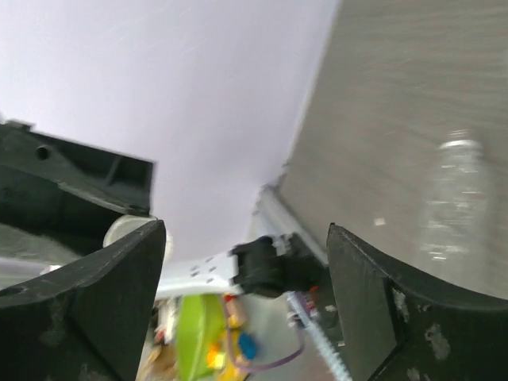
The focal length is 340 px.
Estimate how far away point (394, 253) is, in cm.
44.6
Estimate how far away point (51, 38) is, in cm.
60.6
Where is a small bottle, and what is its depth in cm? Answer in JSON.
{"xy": [456, 221], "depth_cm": 37.1}
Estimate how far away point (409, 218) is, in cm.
43.0
